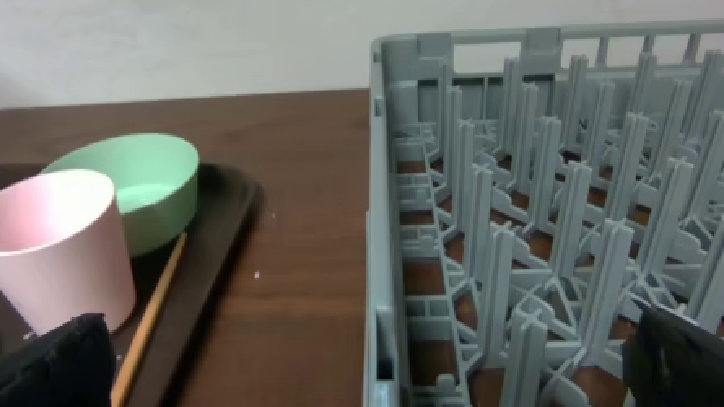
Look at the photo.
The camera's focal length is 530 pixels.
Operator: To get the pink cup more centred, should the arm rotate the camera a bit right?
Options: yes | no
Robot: no
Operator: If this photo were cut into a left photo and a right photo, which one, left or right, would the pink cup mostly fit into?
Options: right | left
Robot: left
